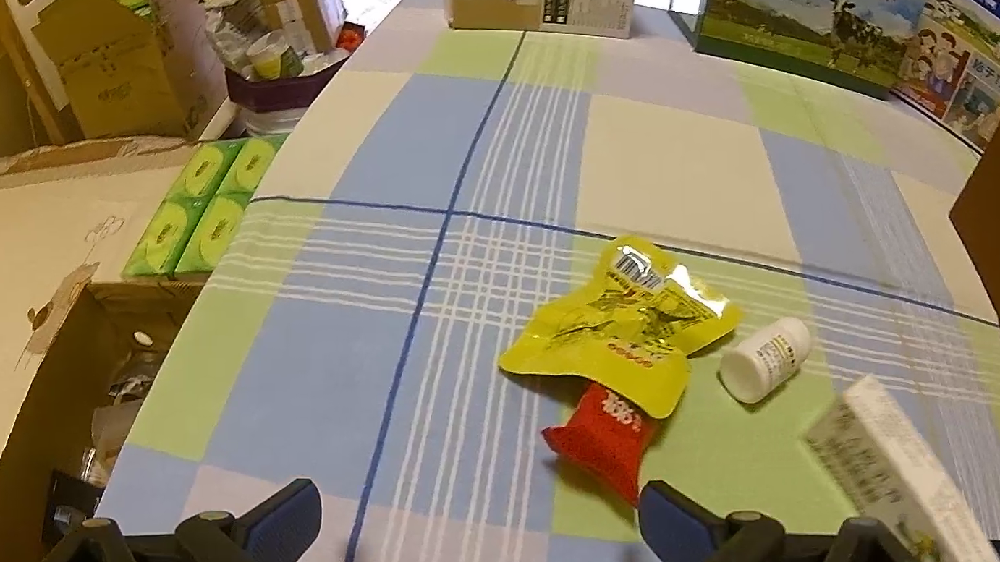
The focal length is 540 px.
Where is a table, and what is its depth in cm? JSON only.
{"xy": [323, 358], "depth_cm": 23.6}
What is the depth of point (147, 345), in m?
0.524
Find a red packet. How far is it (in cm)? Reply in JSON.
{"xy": [601, 448], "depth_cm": 18.5}
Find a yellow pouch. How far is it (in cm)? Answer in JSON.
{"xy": [622, 328], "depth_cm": 22.6}
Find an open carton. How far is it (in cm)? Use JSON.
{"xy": [39, 416], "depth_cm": 38.6}
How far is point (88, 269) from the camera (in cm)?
64.0
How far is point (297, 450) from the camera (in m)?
0.209
